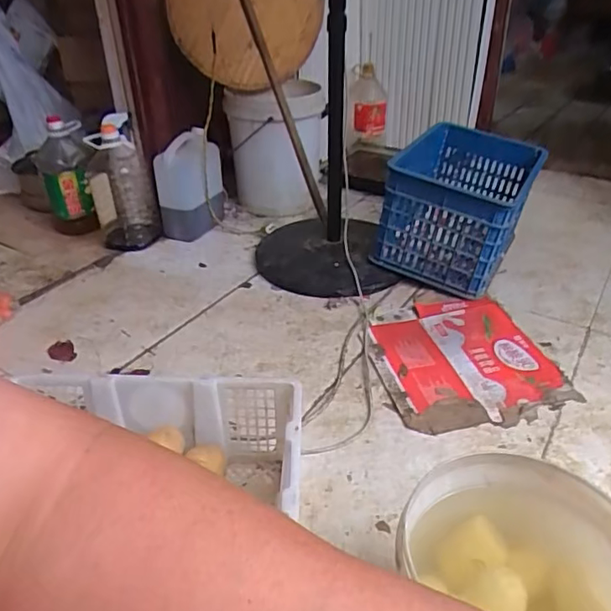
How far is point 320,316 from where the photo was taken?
1.283 meters

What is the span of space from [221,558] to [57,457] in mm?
77

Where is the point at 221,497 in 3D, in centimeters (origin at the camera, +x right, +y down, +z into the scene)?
(-3.5, 8.0, 23.4)

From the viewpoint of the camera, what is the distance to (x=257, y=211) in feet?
5.523

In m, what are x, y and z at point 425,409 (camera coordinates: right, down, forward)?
(0.218, 0.189, 1.009)

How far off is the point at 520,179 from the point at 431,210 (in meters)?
0.424

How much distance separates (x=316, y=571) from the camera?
0.710ft

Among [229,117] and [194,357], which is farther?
[229,117]

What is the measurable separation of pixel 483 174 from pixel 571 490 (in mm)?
1127

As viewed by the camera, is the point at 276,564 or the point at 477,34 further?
the point at 477,34

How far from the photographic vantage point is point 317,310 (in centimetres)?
129.8

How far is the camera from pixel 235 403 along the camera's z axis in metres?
0.880

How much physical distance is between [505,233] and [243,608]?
1160 mm

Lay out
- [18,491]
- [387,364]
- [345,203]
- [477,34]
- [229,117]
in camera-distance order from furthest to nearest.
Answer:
[477,34] → [345,203] → [229,117] → [387,364] → [18,491]

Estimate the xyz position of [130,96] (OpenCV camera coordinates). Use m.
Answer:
(-0.440, -0.527, 1.402)

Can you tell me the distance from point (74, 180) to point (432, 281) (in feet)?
3.233

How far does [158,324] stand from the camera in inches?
49.54

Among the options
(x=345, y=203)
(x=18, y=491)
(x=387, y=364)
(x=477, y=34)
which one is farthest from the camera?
(x=477, y=34)

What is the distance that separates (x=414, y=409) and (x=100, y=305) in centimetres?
75.2

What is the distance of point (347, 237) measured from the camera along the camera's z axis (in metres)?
1.505

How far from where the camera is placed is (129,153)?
1477 mm

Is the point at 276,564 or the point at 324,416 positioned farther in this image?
the point at 324,416

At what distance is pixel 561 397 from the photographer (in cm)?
103.6
